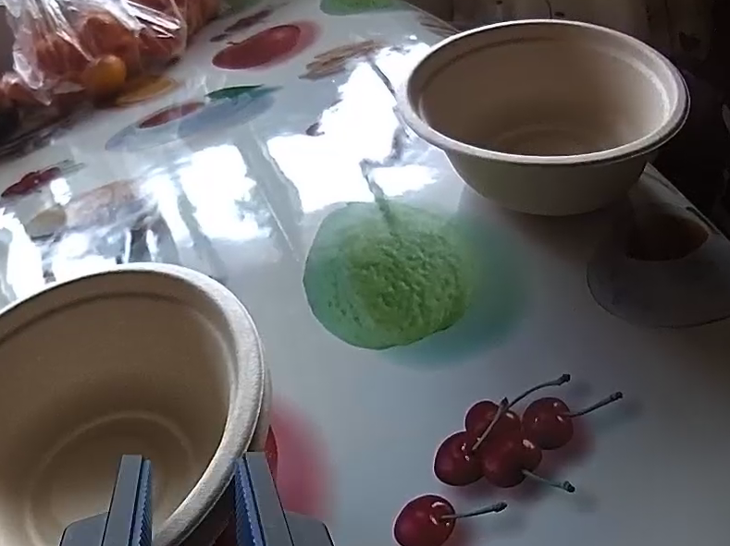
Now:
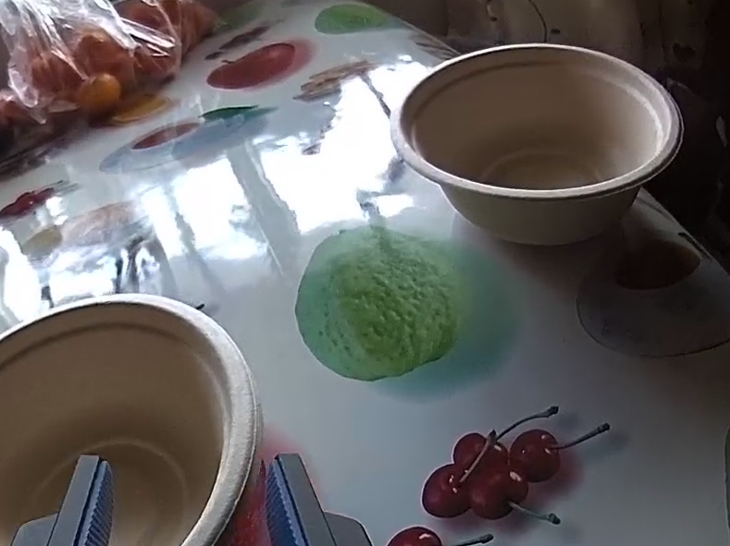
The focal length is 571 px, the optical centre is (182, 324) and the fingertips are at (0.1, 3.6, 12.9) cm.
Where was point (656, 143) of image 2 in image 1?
[663, 114]
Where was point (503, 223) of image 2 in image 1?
[512, 192]
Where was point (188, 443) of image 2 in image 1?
[194, 411]
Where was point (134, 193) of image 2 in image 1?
[139, 171]
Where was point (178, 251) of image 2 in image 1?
[183, 230]
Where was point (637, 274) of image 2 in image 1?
[646, 246]
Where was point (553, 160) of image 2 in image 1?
[559, 135]
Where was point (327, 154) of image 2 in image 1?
[333, 134]
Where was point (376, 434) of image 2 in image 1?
[386, 402]
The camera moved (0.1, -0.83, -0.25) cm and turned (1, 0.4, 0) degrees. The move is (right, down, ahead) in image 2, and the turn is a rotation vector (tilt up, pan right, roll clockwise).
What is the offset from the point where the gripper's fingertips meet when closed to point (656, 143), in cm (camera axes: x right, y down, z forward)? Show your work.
Match in image 1: (663, 114)
Lens distortion: too large to triangulate
Depth ≈ 15.7 cm
Right of the camera ≈ 18.6 cm
Down from the camera ≈ -7.1 cm
Offset = (right, down, depth) − fingertips = (18.6, -7.1, 15.7) − (0.1, 3.6, 12.9) = (18.5, -10.7, 2.8) cm
Between the fingers? no
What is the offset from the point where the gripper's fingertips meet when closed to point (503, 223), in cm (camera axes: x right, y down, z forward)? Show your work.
Match in image 1: (512, 192)
Lens distortion: too large to triangulate
Depth ≈ 18.9 cm
Right of the camera ≈ 12.2 cm
Down from the camera ≈ -3.8 cm
Offset = (right, down, depth) − fingertips = (12.2, -3.8, 18.9) − (0.1, 3.6, 12.9) = (12.1, -7.4, 6.0) cm
Between the fingers? no
